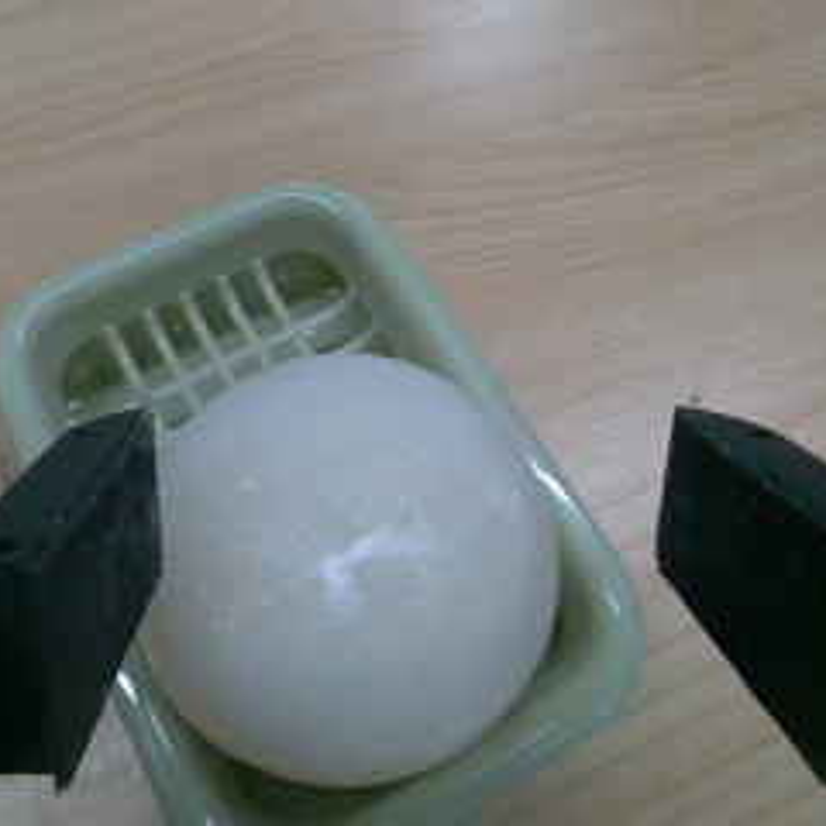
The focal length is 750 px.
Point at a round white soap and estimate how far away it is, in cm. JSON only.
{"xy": [349, 624], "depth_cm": 10.2}
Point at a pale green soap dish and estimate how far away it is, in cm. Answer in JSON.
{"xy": [277, 280], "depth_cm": 16.2}
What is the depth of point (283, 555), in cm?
10.6
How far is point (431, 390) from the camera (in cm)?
12.0
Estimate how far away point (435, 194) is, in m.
0.196
